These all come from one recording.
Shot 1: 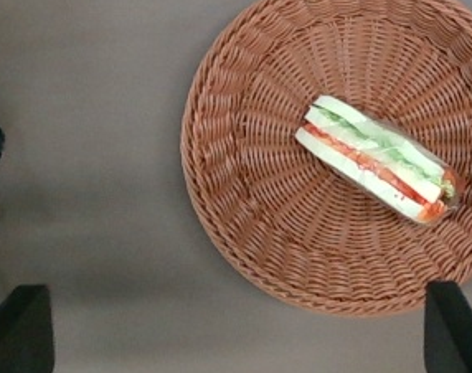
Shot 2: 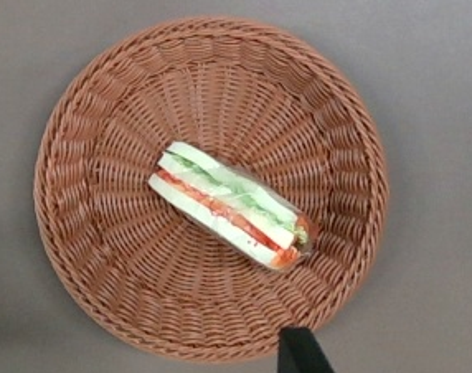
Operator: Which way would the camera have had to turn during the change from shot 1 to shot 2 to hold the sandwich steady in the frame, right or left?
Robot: left
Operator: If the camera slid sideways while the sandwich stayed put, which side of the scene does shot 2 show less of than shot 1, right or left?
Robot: left
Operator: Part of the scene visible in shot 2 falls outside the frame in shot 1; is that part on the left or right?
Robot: right
